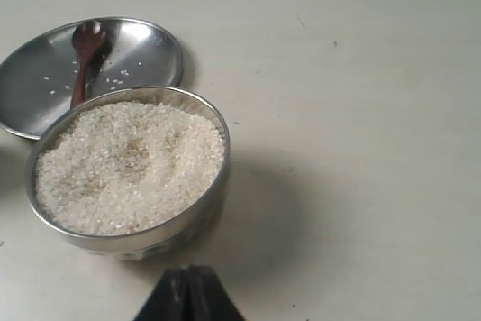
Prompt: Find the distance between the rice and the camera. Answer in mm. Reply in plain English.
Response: Close to 314 millimetres.

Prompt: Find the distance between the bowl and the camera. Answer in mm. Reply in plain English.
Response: Close to 262 millimetres.

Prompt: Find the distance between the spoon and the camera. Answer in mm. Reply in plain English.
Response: Close to 495 millimetres.

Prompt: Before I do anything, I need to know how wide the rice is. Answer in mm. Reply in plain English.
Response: Around 124 millimetres across.

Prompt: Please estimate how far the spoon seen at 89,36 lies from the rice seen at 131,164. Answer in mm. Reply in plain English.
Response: I get 245 millimetres.

